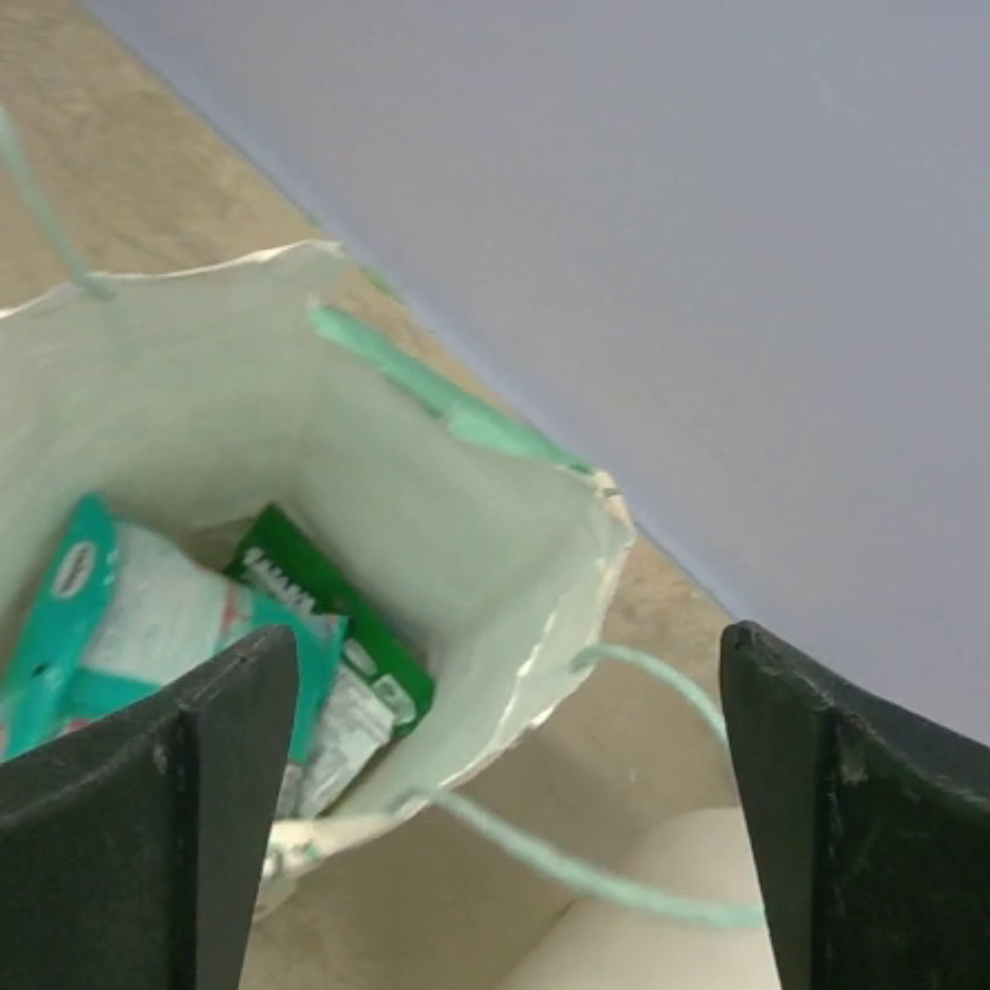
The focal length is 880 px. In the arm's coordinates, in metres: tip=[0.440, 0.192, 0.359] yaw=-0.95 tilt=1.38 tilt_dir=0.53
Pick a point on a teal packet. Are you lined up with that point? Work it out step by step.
Teal packet: pixel (130, 614)
Going straight down, the gripper lands at: (235, 868)
Offset right in the picture ≈ -0.066 m
Offset up in the picture ≈ 0.076 m
Picture right, in the arm's axes = (cos(yaw), sin(yaw)) = (cos(-0.95), sin(-0.95)) = (0.582, -0.813)
Picture up, in the arm's axes = (-sin(yaw), cos(yaw)) = (0.813, 0.582)
Move = offset right × picture right + offset up × picture up = -0.066 × (0.582, -0.813) + 0.076 × (0.813, 0.582) = (0.023, 0.098) m
Target = tip + move = (0.440, 0.192) + (0.023, 0.098) = (0.463, 0.290) m
Distance to move = √(0.023² + 0.098²) = 0.101 m
Lined up (within 0.02 m)? 0.101 ≥ 0.02, so no
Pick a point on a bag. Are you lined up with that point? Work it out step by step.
Bag: pixel (204, 395)
Going straight down, the gripper lands at: (235, 868)
Offset right in the picture ≈ -0.055 m
Offset up in the picture ≈ 0.147 m
Picture right, in the arm's axes = (cos(yaw), sin(yaw)) = (cos(-0.95), sin(-0.95)) = (0.582, -0.813)
Picture up, in the arm's axes = (-sin(yaw), cos(yaw)) = (0.813, 0.582)
Move = offset right × picture right + offset up × picture up = -0.055 × (0.582, -0.813) + 0.147 × (0.813, 0.582) = (0.088, 0.130) m
Target = tip + move = (0.440, 0.192) + (0.088, 0.130) = (0.528, 0.322) m
Distance to move = √(0.088² + 0.130²) = 0.157 m
Lined up (within 0.02 m)? 0.157 ≥ 0.02, so no
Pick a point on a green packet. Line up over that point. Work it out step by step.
Green packet: pixel (382, 692)
Going straight down, the gripper lands at: (235, 868)
Offset right in the picture ≈ 0.053 m
Offset up in the picture ≈ 0.079 m
Picture right, in the arm's axes = (cos(yaw), sin(yaw)) = (cos(-0.95), sin(-0.95)) = (0.582, -0.813)
Picture up, in the arm's axes = (-sin(yaw), cos(yaw)) = (0.813, 0.582)
Move = offset right × picture right + offset up × picture up = 0.053 × (0.582, -0.813) + 0.079 × (0.813, 0.582) = (0.095, 0.003) m
Target = tip + move = (0.440, 0.192) + (0.095, 0.003) = (0.535, 0.195) m
Distance to move = √(0.095² + 0.003²) = 0.095 m
Lined up already (within 0.02 m)? 0.095 ≥ 0.02, so no
